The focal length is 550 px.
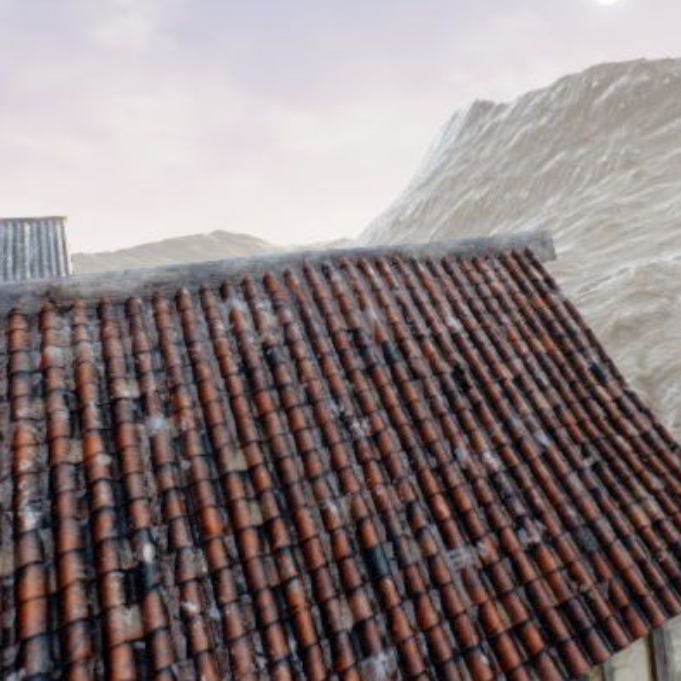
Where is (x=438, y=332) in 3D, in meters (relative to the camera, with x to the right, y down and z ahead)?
(0.97, -0.09, 5.32)

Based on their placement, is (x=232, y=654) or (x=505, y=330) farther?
(x=505, y=330)

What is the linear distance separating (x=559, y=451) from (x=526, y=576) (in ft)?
4.04

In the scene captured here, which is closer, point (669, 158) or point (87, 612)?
point (87, 612)

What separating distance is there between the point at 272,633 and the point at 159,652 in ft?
2.03

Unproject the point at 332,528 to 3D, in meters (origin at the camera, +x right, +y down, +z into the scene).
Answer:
(-0.03, 1.29, 3.98)

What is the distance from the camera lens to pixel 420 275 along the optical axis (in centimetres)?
577

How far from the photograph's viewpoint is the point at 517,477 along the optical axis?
14.9ft

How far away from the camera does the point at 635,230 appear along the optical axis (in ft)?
182

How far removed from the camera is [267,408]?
174 inches

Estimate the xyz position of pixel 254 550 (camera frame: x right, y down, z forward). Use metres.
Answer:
(-0.53, 1.35, 3.77)

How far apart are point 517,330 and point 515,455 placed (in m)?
1.48

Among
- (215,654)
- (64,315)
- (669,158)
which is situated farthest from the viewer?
(669,158)

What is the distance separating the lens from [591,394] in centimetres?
533

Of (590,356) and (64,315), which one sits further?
(590,356)

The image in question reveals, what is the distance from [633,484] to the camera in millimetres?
4719

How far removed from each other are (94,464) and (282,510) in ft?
4.22

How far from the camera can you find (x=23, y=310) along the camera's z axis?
4.51 metres

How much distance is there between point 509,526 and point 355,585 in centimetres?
130

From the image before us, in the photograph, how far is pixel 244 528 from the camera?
3.85 metres

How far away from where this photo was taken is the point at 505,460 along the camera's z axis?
464 cm

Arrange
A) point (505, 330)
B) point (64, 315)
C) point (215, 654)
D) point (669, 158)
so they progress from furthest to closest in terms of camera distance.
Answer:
point (669, 158) > point (505, 330) > point (64, 315) > point (215, 654)

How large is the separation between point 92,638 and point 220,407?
1601 mm
